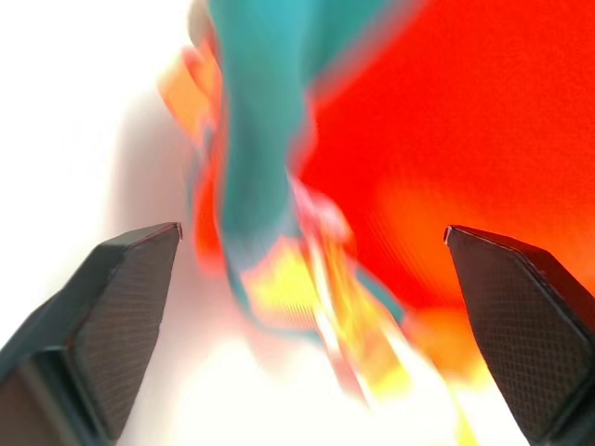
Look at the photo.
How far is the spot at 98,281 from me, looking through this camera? approx. 0.064 m
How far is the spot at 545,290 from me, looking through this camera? approx. 0.065 m
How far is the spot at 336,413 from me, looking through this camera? approx. 0.176 m
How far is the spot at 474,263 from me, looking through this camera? approx. 0.091 m
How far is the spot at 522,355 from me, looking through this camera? approx. 0.070 m
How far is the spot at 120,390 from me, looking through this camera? approx. 0.068 m
